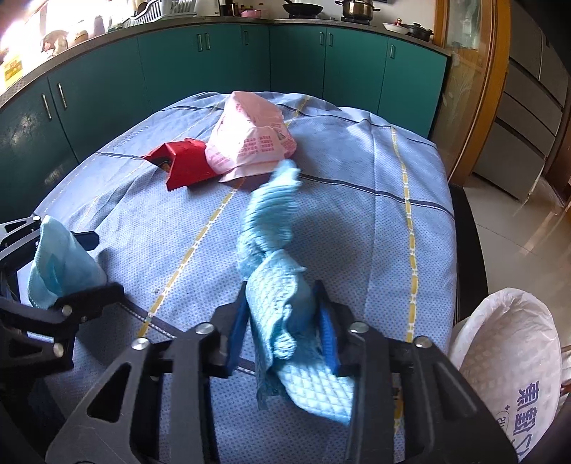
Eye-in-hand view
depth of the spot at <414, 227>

16.3 centimeters

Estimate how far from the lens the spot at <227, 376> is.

6.3 centimeters

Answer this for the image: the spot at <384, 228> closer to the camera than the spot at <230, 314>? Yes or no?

No

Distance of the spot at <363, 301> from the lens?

12.4 centimeters

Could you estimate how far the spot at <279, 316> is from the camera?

8.3 centimeters

